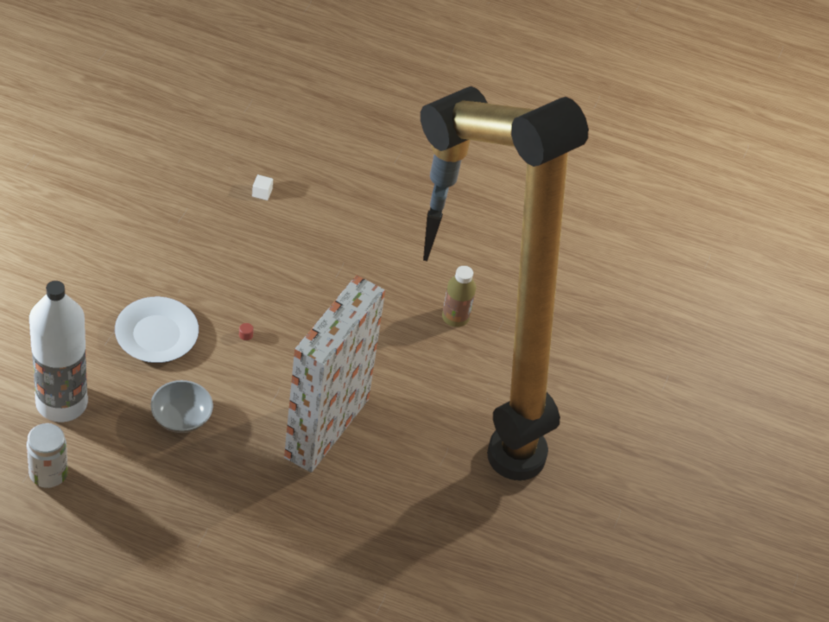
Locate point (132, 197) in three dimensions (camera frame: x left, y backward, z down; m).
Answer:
(0.531, -3.694, -0.214)

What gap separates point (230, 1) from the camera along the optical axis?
4055mm

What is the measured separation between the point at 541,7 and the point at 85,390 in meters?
1.388

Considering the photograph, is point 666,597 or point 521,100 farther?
point 521,100

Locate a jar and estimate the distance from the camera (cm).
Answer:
(47, 455), 320.0 cm

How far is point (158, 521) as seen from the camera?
3.258 m

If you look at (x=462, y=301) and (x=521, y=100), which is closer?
(x=462, y=301)

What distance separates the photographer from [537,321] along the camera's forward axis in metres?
3.126

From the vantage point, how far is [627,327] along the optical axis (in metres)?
3.625

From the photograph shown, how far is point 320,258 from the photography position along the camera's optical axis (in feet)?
11.973

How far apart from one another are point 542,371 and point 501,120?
1.551 ft

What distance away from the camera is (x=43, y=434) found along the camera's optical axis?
3.212 meters

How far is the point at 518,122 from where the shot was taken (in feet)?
9.430

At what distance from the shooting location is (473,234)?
3.727 metres

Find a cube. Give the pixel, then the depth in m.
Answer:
[262, 187], 3.703 m

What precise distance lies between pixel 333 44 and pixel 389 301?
0.674 metres

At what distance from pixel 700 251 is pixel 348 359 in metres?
0.872

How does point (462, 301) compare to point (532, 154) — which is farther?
point (462, 301)

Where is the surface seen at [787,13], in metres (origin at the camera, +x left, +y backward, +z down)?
(-0.801, -4.217, -0.639)
